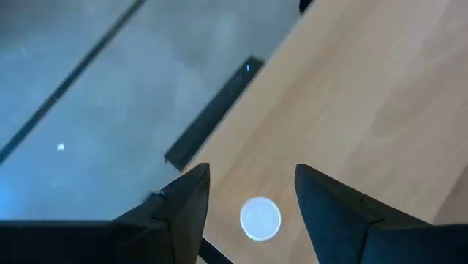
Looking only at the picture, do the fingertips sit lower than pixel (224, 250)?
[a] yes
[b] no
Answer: [b]
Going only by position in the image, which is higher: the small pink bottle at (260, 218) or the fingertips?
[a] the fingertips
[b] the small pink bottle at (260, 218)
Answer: [a]
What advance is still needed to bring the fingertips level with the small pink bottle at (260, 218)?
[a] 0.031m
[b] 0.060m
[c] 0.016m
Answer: [a]
